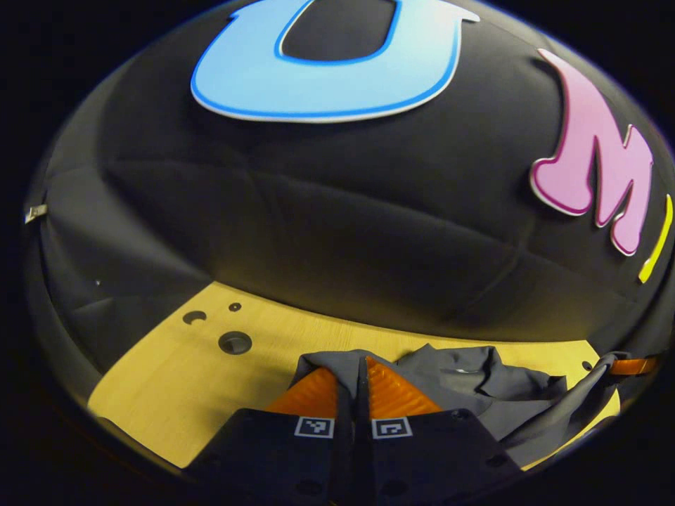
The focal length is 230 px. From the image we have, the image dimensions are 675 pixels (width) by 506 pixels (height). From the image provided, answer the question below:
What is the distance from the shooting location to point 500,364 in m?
0.28

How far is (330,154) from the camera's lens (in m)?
0.20

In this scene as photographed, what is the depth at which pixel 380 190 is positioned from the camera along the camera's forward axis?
20.9 centimetres

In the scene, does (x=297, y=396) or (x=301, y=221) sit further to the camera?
(x=301, y=221)

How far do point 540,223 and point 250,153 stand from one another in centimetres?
34.3

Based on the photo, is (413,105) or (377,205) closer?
(413,105)

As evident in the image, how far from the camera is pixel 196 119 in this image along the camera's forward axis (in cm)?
18.2

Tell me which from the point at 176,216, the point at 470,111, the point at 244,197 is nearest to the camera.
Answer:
the point at 470,111

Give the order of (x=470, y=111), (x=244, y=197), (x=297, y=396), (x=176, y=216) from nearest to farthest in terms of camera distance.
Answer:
(x=297, y=396) < (x=470, y=111) < (x=244, y=197) < (x=176, y=216)

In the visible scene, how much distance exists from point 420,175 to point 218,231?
26.4 centimetres

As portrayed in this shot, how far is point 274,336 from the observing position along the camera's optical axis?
1.068ft

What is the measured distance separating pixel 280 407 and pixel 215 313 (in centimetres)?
33.2

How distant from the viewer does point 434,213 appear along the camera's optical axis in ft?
0.69

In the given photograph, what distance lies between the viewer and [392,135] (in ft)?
0.58

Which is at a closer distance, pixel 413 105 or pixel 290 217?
pixel 413 105

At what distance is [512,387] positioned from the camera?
9.02 inches

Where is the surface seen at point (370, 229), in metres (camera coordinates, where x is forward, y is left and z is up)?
(0.237, -0.035, 0.029)

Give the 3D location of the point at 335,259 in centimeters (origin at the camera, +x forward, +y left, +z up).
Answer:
(27.2, 0.2, -0.9)

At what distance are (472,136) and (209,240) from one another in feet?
1.19

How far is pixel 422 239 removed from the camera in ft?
0.76

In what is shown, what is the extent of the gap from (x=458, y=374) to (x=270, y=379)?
0.968 feet

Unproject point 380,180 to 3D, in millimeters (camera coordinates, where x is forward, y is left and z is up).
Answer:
(204, -40, 79)

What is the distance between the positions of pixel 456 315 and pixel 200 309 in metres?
0.43
